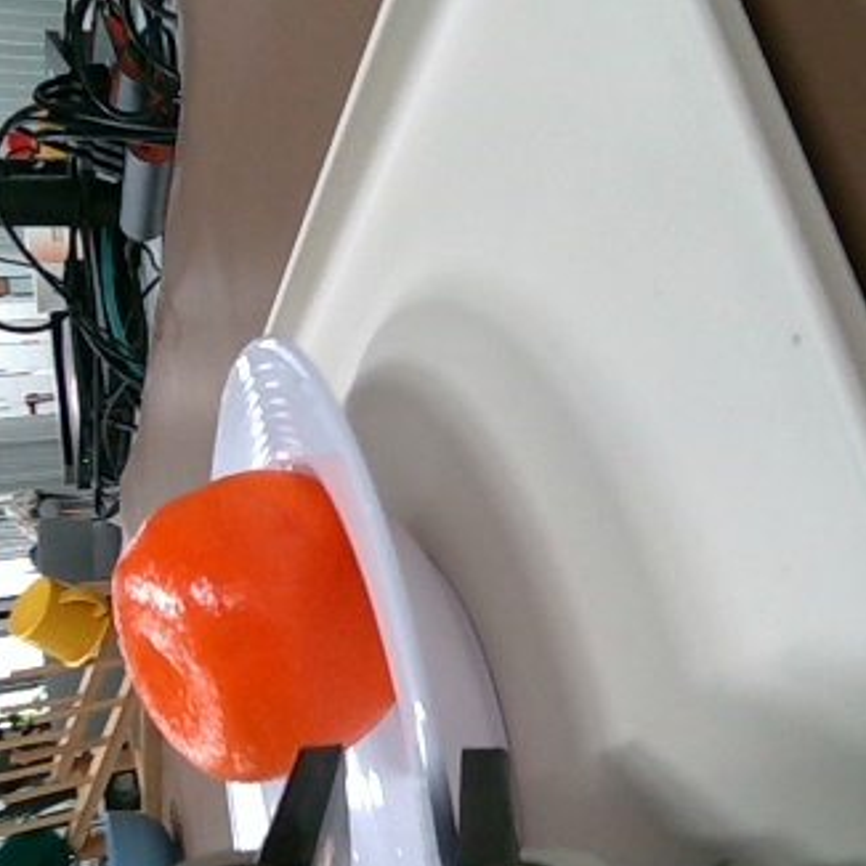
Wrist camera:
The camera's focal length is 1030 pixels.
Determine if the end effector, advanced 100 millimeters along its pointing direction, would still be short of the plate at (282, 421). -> no
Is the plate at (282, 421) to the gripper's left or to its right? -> left
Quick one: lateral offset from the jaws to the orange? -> left by 36 millimeters
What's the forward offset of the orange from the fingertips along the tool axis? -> approximately 55 millimeters
